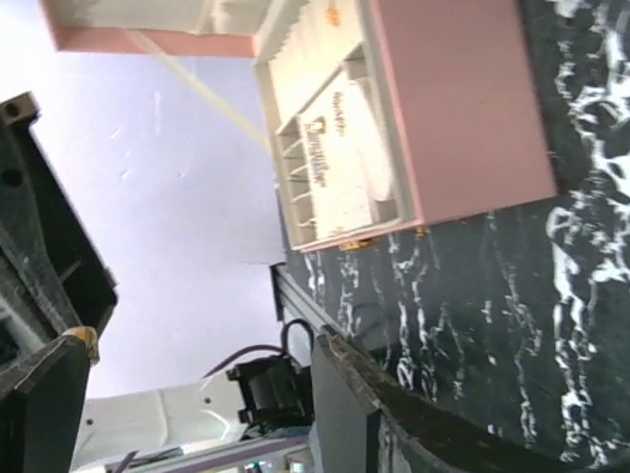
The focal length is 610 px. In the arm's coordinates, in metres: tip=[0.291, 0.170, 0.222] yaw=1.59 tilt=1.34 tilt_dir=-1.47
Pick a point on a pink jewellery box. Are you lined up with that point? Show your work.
Pink jewellery box: at (369, 13)
Where the gripper would land, going straight down: right of the image
Error right in the image ≈ -0.184 m
Error up in the image ≈ -0.040 m
Image right, in the arm's axes = (cos(yaw), sin(yaw)) = (cos(1.59), sin(1.59)) = (-0.019, 1.000)
Image up, in the arm's axes = (-sin(yaw), cos(yaw)) = (-1.000, -0.019)
Move = error right × image right + error up × image up = -0.184 × (-0.019, 1.000) + (-0.040) × (-1.000, -0.019) = (0.043, -0.183) m
Target = tip + move = (0.291, 0.170) + (0.043, -0.183) = (0.334, -0.013) m
Distance to move = √(0.043² + (-0.183)²) = 0.188 m
Lined up (within 0.02 m)? 0.188 ≥ 0.02, so no
